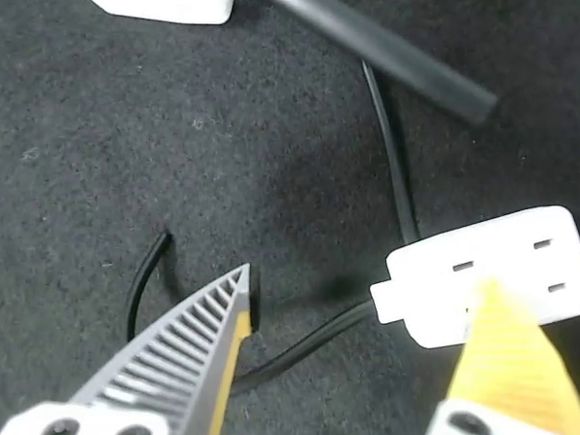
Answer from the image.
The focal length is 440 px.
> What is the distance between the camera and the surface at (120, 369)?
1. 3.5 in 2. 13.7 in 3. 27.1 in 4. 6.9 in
1. 3.5 in
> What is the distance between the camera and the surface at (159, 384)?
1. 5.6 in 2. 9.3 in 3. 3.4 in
3. 3.4 in
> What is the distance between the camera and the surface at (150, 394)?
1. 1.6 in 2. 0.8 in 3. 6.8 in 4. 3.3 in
4. 3.3 in
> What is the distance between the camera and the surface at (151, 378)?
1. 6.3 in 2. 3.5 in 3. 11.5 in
2. 3.5 in
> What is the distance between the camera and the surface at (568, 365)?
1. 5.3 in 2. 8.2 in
1. 5.3 in
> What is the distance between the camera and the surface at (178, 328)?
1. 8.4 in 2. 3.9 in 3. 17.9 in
2. 3.9 in
